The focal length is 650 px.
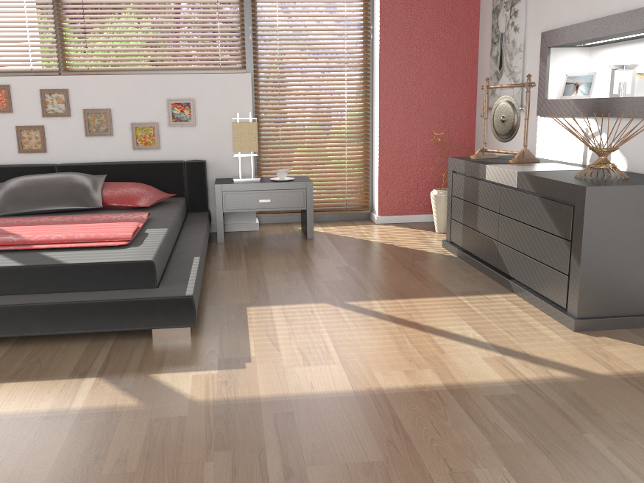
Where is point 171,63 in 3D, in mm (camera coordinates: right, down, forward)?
(-1175, -1384, 5072)

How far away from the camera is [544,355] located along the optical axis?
98.6 inches

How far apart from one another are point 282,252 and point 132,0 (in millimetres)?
2323

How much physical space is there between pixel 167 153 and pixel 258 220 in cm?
96

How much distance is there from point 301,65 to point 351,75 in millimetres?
410

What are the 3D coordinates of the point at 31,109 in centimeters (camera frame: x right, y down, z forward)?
(-213, -97, 474)

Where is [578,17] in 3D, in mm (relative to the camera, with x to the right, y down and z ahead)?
(1444, -1260, 3736)

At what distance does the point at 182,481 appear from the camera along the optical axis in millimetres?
1669

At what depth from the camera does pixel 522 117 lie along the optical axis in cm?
448

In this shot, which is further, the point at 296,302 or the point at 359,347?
the point at 296,302

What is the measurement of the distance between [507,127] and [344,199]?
184 cm

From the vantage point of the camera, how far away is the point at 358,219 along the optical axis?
5562 millimetres

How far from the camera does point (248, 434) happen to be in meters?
1.91

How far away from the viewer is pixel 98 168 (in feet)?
15.4

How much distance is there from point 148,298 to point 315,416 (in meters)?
0.99

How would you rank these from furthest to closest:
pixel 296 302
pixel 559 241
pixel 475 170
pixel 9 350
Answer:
pixel 475 170 → pixel 296 302 → pixel 559 241 → pixel 9 350

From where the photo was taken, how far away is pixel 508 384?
224 cm

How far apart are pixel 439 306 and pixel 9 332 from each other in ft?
6.23

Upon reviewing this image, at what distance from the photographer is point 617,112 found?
11.0 feet

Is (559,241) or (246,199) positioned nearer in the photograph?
(559,241)

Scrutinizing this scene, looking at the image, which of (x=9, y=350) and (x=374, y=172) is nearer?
(x=9, y=350)

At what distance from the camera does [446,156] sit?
491 cm

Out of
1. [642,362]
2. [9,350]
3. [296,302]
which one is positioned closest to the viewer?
[642,362]
